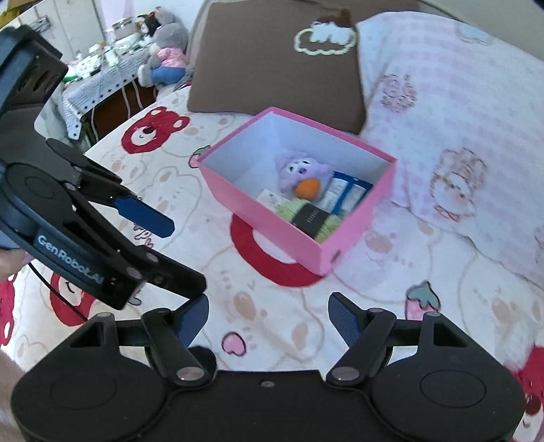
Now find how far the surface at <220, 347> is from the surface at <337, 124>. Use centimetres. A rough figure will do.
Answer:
51cm
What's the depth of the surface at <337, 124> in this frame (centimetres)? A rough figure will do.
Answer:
56cm
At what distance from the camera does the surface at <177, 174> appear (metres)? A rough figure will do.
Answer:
0.61m
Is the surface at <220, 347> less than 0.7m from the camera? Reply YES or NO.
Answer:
YES
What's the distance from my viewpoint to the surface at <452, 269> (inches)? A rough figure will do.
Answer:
14in
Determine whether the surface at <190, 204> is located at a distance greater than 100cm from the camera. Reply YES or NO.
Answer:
NO
